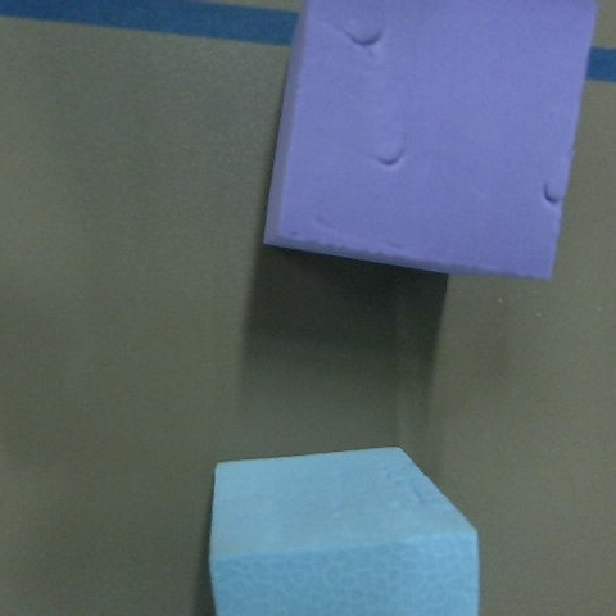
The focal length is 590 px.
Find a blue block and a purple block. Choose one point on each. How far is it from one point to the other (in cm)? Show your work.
Blue block: at (347, 533), depth ≈ 13.5 cm
Purple block: at (430, 116), depth ≈ 12.5 cm
Difference across the image ≈ 9.3 cm
Depth difference = 13.5 − 12.5 = 1.0 cm
Total distance = √(difference across the image² + depth difference²) = √(9.3² + 1.0²) = 9.4 cm
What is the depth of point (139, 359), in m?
0.18
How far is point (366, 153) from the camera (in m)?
0.12
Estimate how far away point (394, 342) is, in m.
0.19
